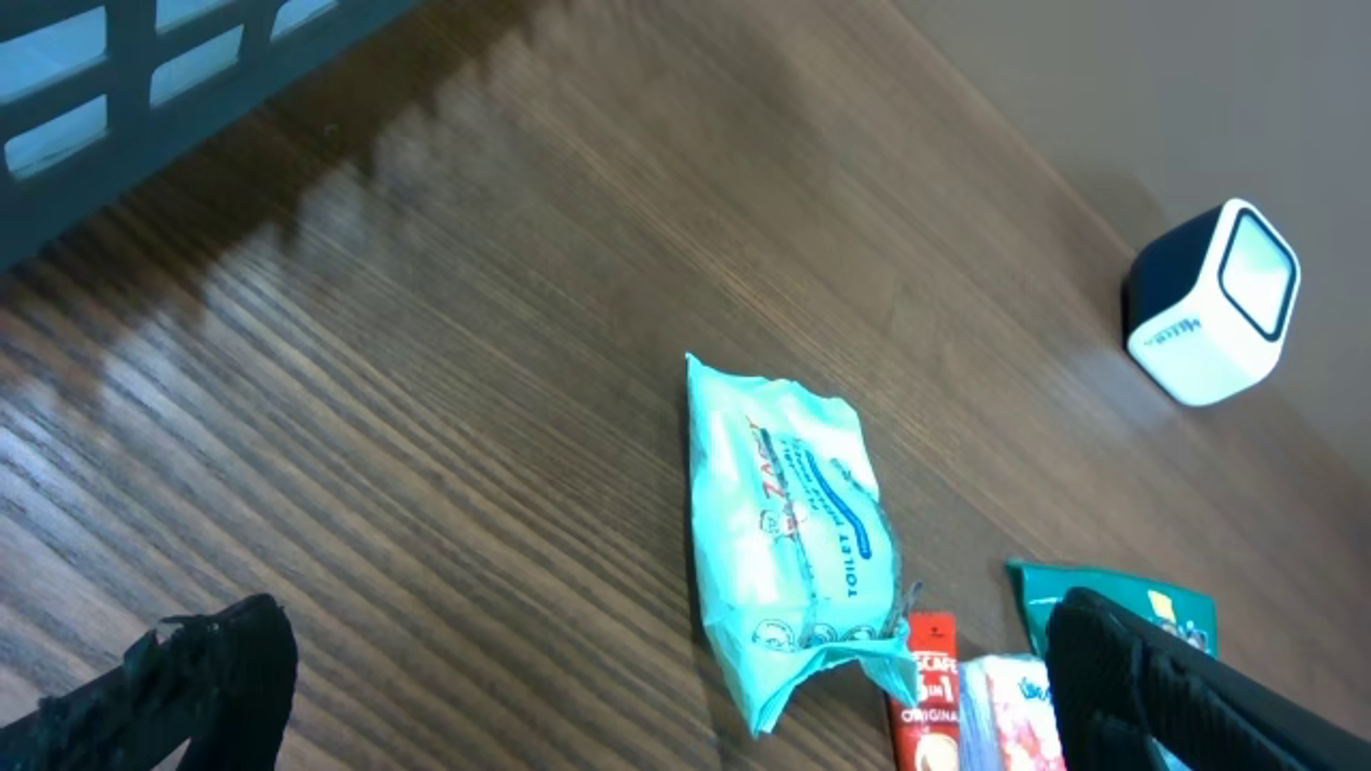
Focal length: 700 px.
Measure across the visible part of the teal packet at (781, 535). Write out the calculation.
True size ≈ 6.3 cm
Edges: (695, 549), (886, 519)
Apparent size = √((886 - 695)² + (549 - 519)²) = 193 px
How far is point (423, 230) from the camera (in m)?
0.228
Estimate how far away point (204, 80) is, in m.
0.161
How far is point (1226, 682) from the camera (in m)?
0.066
